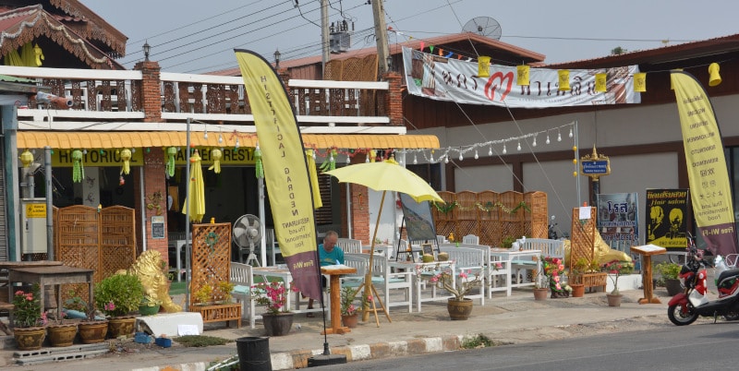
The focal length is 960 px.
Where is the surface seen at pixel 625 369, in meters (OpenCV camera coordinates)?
(2.58, 1.86, 9.69)

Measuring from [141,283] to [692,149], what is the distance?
9.42 m

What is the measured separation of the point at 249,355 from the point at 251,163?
9392 millimetres

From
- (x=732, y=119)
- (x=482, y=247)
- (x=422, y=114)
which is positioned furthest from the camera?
(x=422, y=114)

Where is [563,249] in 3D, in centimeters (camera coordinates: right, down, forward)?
(374, 124, 1861)

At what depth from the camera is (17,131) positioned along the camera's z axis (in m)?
15.7

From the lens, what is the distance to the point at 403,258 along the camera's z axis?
63.4 ft

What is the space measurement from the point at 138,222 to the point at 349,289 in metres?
5.87

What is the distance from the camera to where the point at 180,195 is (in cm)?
2028

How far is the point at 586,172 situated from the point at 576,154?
0.51 meters

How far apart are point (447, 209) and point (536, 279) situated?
21.2 ft

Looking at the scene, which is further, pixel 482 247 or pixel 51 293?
pixel 482 247

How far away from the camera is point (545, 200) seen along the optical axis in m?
21.7

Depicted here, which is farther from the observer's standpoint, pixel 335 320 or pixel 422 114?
pixel 422 114

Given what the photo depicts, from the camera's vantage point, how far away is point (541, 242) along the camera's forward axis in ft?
63.8

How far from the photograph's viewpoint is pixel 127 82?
18.1 m

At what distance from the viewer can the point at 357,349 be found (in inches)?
484

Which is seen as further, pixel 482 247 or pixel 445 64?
pixel 445 64

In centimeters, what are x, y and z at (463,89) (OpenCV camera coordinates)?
(235, -242, 2411)

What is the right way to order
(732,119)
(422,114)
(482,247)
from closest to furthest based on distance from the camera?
(482,247)
(732,119)
(422,114)

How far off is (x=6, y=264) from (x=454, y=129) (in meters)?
19.4

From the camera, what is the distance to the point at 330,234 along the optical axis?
49.4 feet

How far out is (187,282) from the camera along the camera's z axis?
13.9 m
